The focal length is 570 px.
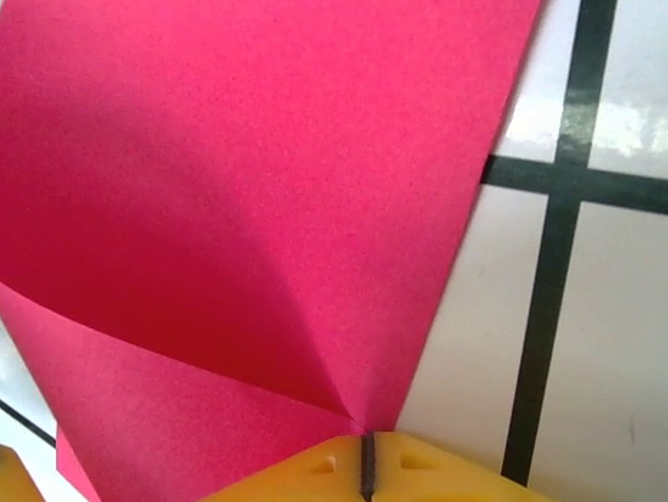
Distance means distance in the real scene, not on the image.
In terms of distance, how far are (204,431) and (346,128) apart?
7.2 centimetres

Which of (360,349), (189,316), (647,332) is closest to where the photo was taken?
(647,332)

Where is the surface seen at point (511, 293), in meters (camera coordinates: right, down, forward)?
(0.024, 0.006, 0.075)

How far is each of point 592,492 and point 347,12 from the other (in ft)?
0.24

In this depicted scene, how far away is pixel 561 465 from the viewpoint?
0.251 ft

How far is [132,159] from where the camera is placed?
0.378 ft

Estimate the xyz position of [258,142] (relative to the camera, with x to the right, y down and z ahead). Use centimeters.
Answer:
(-1.3, -1.8, 9.6)

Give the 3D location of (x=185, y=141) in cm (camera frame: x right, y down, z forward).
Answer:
(-2.7, -2.0, 10.5)

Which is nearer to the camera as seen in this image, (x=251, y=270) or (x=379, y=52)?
(x=379, y=52)

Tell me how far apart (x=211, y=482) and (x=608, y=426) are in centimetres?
8.5

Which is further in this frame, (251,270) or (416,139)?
(251,270)

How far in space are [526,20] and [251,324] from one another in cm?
6.9

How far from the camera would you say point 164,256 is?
0.381 feet

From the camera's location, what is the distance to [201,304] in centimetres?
11.3

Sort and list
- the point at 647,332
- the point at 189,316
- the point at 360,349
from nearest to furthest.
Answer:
the point at 647,332 → the point at 360,349 → the point at 189,316

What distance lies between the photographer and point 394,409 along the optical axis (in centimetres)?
9.1

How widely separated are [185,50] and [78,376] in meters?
0.09

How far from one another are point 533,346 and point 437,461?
2.1 centimetres

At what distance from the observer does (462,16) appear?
0.07 metres

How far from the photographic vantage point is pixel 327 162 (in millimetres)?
88

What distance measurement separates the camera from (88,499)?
0.17m

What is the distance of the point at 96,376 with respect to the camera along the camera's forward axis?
0.446 ft

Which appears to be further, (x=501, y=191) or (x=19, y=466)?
(x=19, y=466)
